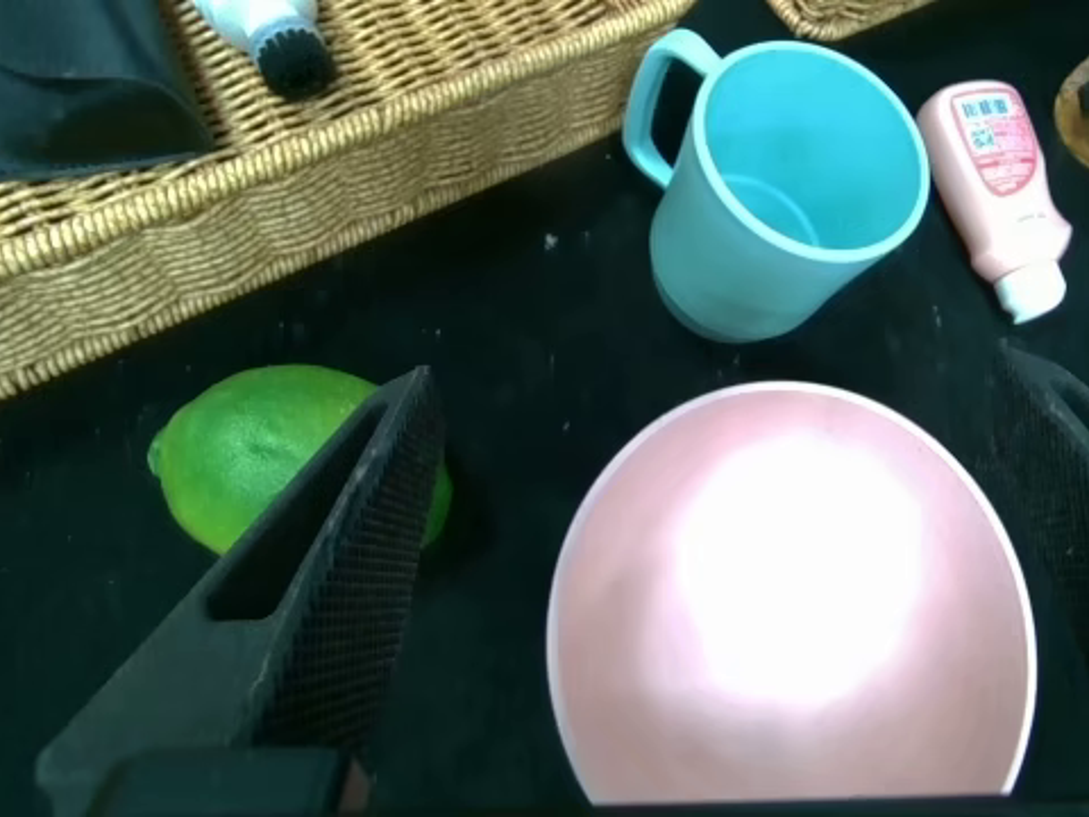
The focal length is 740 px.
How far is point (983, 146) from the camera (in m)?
0.338
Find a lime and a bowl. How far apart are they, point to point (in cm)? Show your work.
Lime: at (282, 455), depth ≈ 20.2 cm
Bowl: at (792, 602), depth ≈ 27.4 cm
Difference across the image ≈ 16.6 cm
Depth difference = 27.4 - 20.2 = 7.2 cm
Distance = sqrt(difference across the image^2 + depth difference^2) = sqrt(16.6^2 + 7.2^2) = 18.1 cm
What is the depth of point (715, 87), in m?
0.232
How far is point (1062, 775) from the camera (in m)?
0.288
